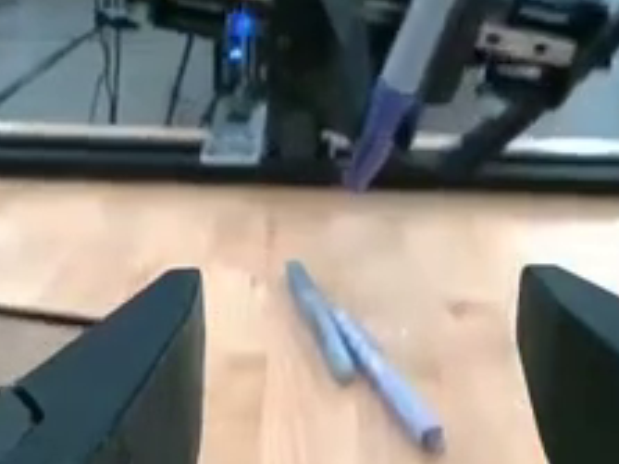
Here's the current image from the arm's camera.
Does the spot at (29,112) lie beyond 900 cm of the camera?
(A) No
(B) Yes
(A) No
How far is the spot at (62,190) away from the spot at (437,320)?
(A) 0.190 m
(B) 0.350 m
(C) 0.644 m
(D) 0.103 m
(B) 0.350 m
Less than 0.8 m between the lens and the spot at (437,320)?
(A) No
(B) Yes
(B) Yes
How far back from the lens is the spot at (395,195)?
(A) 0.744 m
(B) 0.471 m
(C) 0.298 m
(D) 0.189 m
(A) 0.744 m
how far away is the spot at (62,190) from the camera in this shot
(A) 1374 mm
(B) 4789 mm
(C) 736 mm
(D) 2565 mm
(C) 736 mm
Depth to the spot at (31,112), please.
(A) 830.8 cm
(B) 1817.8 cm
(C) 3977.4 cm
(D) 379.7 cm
(D) 379.7 cm
